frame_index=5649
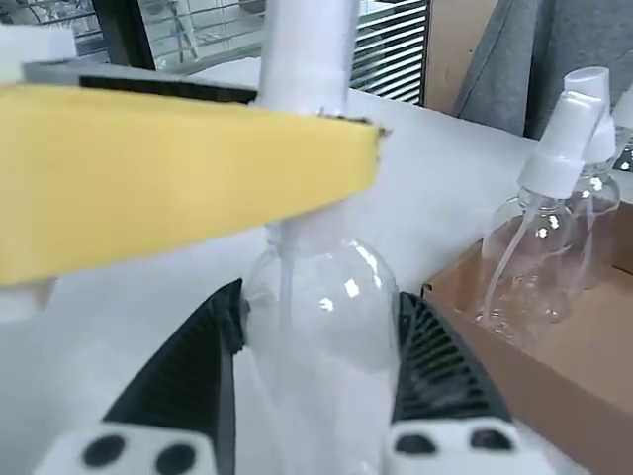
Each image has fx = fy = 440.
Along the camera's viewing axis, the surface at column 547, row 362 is 0.266 meters out.
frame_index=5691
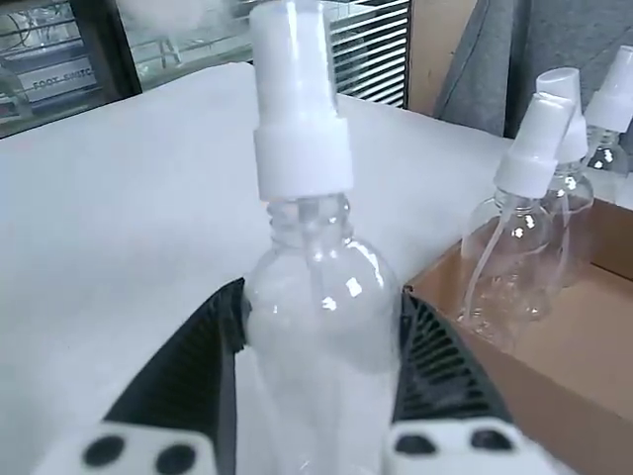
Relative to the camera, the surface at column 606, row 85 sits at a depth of 0.240 meters.
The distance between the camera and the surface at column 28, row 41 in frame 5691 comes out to 0.599 meters.
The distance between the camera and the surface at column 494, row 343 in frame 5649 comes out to 0.225 meters.
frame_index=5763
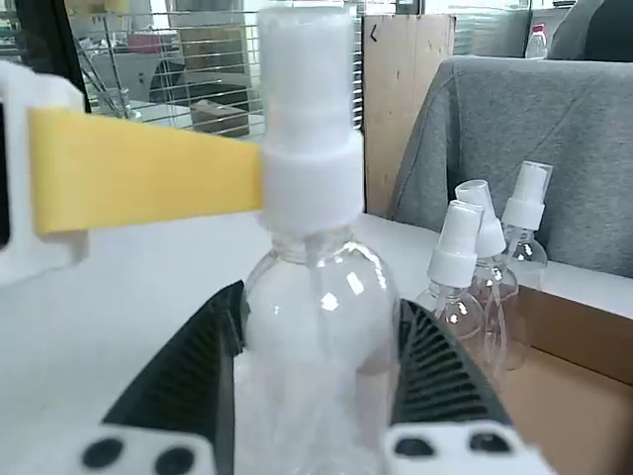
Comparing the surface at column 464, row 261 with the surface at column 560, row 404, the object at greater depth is the surface at column 560, row 404.
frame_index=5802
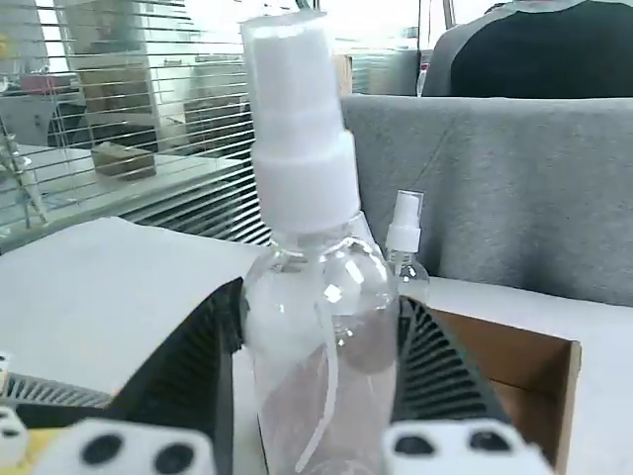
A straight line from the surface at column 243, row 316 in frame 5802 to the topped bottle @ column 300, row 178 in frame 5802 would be 0.044 meters long.
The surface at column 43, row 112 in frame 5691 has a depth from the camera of 0.637 meters.
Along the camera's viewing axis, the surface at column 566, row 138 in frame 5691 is 0.218 meters out.
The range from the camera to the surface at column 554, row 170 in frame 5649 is 0.192 meters.
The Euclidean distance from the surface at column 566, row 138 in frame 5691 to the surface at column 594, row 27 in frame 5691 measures 0.251 meters.
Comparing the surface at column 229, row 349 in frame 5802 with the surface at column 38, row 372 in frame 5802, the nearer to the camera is the surface at column 229, row 349 in frame 5802.
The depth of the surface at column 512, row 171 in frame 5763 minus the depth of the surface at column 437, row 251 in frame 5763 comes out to 0.245 meters.
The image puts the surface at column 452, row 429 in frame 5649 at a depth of 0.080 meters.
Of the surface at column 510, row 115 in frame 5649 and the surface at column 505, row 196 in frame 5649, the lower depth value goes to the surface at column 505, row 196 in frame 5649.
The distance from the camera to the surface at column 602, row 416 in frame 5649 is 0.197 meters.
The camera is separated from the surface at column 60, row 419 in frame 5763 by 0.298 meters.
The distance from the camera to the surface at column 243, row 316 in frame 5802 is 0.120 meters.
